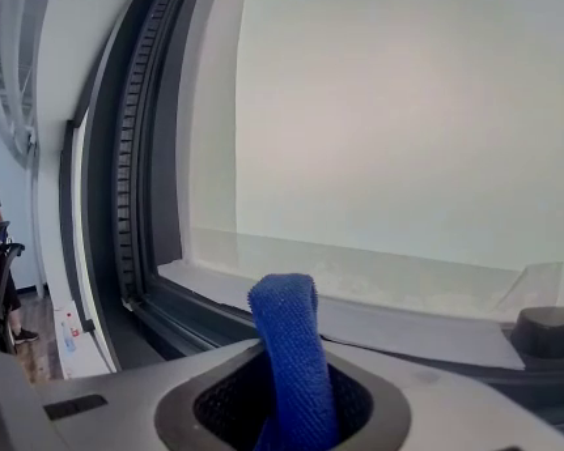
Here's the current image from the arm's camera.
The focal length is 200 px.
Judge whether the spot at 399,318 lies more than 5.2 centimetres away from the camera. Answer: yes
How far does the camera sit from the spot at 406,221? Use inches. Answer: 4.8 inches
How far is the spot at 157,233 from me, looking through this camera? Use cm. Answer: 20.8 centimetres
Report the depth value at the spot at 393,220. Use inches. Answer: 5.0 inches
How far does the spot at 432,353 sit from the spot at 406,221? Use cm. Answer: 8.4 centimetres
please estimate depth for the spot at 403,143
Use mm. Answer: 120 millimetres
